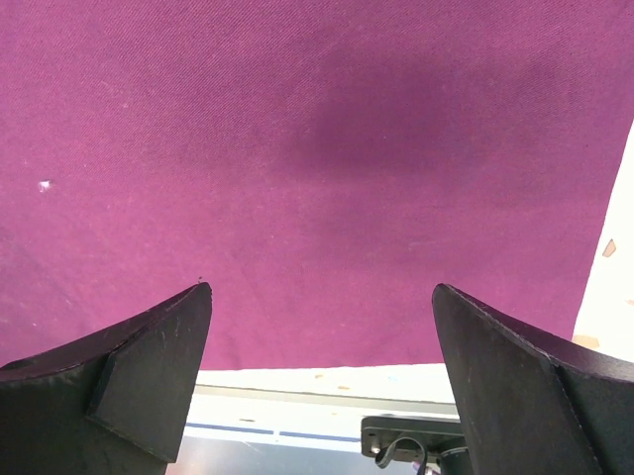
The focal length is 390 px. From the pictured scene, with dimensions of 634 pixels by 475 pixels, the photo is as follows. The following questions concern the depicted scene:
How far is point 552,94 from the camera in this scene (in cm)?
13.8

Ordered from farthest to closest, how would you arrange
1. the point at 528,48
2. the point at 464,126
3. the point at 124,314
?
the point at 124,314, the point at 464,126, the point at 528,48

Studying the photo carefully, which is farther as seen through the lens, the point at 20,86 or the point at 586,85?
the point at 20,86

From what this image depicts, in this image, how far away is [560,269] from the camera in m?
0.195

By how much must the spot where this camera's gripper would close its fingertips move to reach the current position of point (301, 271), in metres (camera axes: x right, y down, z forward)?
(-0.012, -0.002, 0.068)

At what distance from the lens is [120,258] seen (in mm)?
227

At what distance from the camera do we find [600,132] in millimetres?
145

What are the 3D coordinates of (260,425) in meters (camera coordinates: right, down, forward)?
(-0.063, 0.177, 0.379)

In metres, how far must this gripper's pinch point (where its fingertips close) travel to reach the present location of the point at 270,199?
0.058

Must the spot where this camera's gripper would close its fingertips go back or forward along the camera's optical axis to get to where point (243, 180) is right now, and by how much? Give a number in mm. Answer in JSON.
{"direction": "forward", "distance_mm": 30}

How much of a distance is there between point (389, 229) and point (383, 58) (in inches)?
3.12

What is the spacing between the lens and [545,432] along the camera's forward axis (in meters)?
0.073

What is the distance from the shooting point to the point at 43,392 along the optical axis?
0.197ft

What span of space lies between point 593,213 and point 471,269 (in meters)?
0.060

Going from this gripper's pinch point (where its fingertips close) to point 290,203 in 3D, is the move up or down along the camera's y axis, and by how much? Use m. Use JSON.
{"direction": "up", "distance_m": 0.037}

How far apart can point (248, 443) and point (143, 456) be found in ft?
1.153

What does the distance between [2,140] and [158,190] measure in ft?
0.235

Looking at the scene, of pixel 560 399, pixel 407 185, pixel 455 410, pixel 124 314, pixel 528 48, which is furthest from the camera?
pixel 455 410

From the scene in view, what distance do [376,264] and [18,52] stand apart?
0.179 meters

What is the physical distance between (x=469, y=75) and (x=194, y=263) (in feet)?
0.552

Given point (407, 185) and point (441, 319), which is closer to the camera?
point (441, 319)

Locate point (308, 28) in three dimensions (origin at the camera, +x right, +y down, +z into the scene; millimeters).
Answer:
(-6, -74, 132)

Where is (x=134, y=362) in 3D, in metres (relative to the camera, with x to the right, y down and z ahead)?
(-0.044, 0.027, 0.089)

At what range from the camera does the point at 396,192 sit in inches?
6.87

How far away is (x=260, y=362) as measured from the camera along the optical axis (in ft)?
0.958

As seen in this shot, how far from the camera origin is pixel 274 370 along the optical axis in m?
0.303
